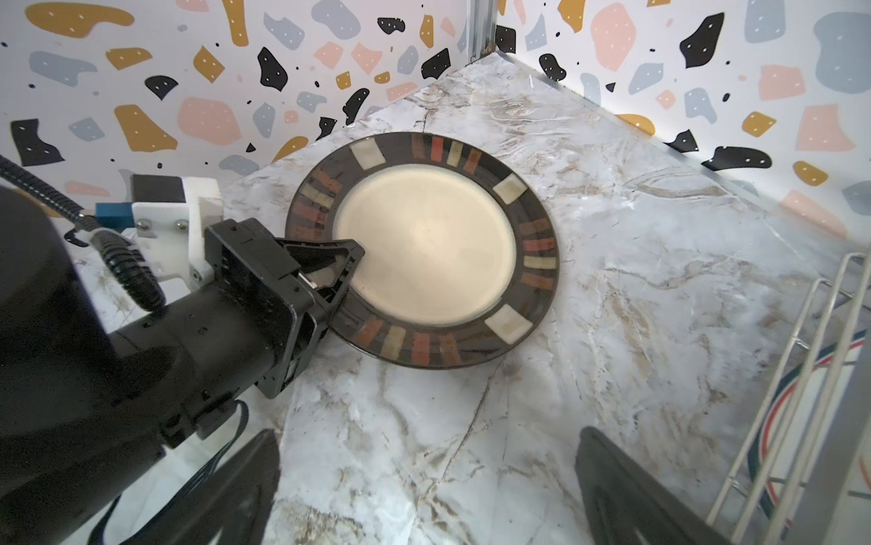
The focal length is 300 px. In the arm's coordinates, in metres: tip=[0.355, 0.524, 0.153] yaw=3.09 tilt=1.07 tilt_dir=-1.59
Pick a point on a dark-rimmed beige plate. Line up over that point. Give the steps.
Dark-rimmed beige plate: at (425, 254)
Where the gripper would land: (437, 470)
Error right in the picture: about -0.006 m
Error up in the picture: about 0.154 m
Picture right, in the arm's axes = (cos(yaw), sin(yaw)) = (cos(3.09), sin(3.09)) = (-0.999, 0.052)
Picture up, in the arm's axes = (-sin(yaw), cos(yaw)) = (-0.052, -0.999)
Move = error right * picture right + error up * picture up = -0.006 * (-0.999, 0.052) + 0.154 * (-0.052, -0.999) = (-0.002, -0.154) m
New position = tip + move = (0.355, 0.524) + (-0.002, -0.154) = (0.353, 0.370) m
Distance to move = sqrt((-0.002)^2 + (-0.154)^2) = 0.154 m
Lined up to begin with (within 0.02 m)? 0.154 >= 0.02, so no
